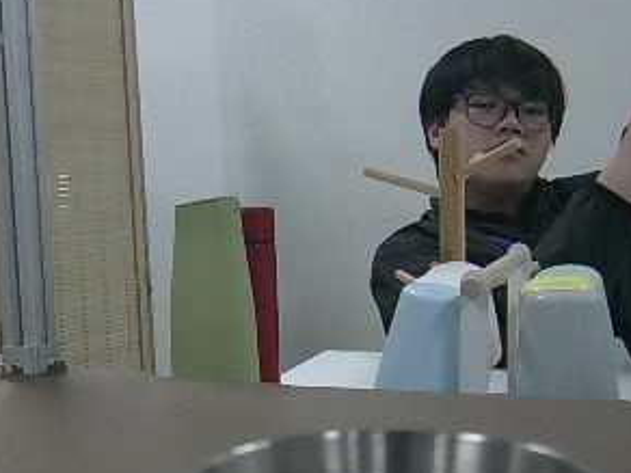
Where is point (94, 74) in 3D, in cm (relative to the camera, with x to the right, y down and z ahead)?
(-39.8, -29.1, 181.0)

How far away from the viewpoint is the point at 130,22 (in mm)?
1913

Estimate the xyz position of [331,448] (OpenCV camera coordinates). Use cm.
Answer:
(0.2, 2.9, 13.5)

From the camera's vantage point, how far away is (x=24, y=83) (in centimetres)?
72.7

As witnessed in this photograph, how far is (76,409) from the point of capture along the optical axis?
0.643 meters

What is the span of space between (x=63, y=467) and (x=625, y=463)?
11.35 inches

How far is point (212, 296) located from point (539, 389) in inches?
9.80

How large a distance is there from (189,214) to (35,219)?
11.4cm

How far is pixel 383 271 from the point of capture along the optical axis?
143.8 cm

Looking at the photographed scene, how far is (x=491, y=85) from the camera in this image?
1.363 m

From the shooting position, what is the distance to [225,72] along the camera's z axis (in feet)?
8.841

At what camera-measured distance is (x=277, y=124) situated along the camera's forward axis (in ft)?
8.755

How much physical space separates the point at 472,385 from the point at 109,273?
123.8cm

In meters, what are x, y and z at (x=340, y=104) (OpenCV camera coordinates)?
(0.062, -0.338, 2.619)

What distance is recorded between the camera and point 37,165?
2.413ft

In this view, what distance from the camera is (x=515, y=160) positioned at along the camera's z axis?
140.5 cm

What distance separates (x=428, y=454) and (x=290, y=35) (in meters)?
2.567

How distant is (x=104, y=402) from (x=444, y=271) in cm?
33.1
